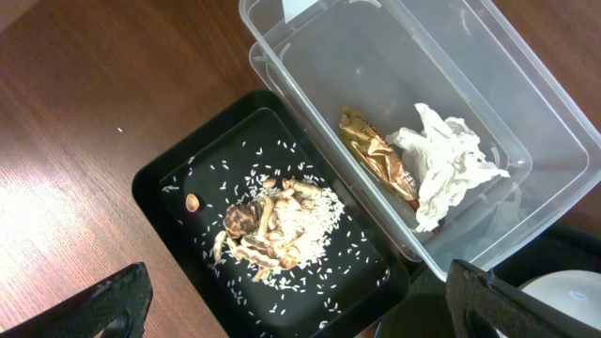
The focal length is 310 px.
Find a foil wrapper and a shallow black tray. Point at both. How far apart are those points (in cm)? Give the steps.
Foil wrapper: pixel (368, 145), depth: about 33.4 cm
Shallow black tray: pixel (255, 123), depth: about 36.3 cm
Offset across the image: about 13.1 cm
Depth offset = 36.3 - 33.4 = 2.9 cm
Distance = sqrt(offset across the image^2 + depth offset^2) = sqrt(13.1^2 + 2.9^2) = 13.4 cm
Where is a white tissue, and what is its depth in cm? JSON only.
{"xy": [443, 156], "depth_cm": 31.4}
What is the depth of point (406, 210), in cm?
33.5
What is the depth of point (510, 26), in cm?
26.5
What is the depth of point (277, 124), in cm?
36.3
